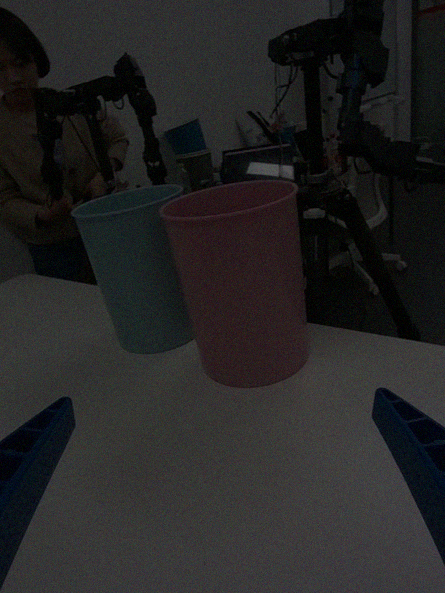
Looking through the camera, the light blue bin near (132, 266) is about 54.9 cm away.
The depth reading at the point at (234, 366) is 49.1 cm.
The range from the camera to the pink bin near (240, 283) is 43.8 cm.
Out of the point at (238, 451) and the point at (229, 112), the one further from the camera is the point at (229, 112).
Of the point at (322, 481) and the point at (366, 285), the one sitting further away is the point at (366, 285).
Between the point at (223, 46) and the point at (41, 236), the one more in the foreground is the point at (41, 236).
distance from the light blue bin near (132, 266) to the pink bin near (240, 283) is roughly 18.0 cm
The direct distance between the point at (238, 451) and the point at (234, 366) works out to 10.9 cm.
